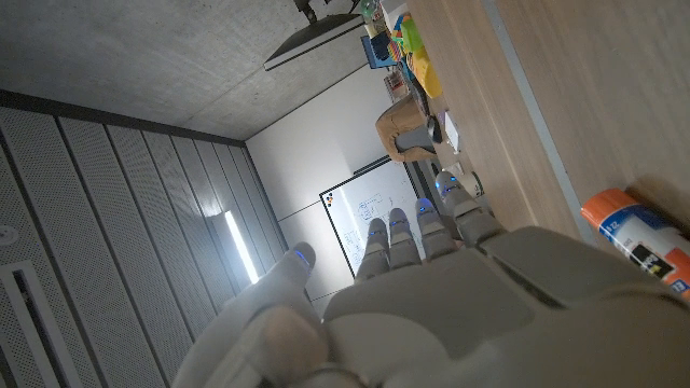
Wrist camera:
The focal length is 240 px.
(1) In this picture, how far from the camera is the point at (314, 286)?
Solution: Around 98.6in.
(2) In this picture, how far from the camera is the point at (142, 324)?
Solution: Around 46.3in.
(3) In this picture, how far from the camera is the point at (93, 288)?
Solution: Around 41.9in.
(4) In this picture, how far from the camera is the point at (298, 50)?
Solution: Around 32.0in.
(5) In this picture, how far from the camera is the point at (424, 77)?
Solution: Around 23.2in.
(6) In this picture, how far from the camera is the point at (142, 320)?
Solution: Around 46.6in.
